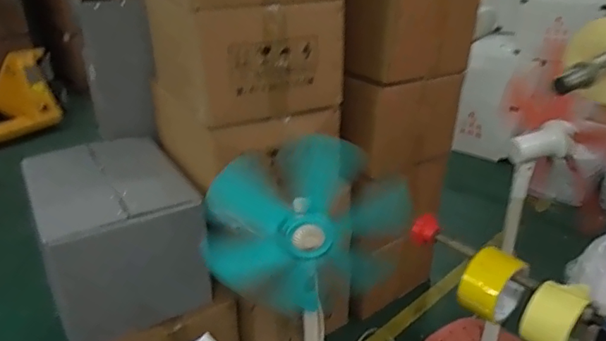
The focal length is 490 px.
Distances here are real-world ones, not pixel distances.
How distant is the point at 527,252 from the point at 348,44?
148.5cm

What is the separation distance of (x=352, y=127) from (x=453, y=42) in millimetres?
361

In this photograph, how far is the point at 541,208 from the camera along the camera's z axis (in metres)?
2.082

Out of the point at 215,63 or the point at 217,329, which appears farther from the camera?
the point at 217,329

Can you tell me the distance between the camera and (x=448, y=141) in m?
1.442

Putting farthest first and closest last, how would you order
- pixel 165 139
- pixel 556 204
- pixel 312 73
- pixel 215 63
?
pixel 556 204
pixel 165 139
pixel 312 73
pixel 215 63

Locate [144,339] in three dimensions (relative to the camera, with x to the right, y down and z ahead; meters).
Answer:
(-0.376, 0.402, 1.183)

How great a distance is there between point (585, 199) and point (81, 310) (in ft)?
6.302

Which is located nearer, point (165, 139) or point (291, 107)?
point (291, 107)

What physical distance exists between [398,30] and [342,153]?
32.5cm

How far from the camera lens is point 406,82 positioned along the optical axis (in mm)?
1245

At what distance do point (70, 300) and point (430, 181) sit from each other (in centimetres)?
98.3

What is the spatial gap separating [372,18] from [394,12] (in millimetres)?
51

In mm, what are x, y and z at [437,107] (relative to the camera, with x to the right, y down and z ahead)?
(371, -175, 1354)

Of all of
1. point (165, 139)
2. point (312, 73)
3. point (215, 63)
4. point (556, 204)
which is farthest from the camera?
point (556, 204)

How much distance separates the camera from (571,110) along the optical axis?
196.0 cm

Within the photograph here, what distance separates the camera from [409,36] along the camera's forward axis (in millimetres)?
1170

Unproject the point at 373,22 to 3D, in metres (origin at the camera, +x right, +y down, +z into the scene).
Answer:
(0.162, -0.339, 1.118)

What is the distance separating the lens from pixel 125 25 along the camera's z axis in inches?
59.39

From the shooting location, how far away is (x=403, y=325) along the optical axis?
1515mm

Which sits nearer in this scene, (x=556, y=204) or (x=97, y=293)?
(x=97, y=293)

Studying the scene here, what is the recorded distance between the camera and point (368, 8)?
1.108 meters

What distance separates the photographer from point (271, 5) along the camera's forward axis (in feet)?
3.393
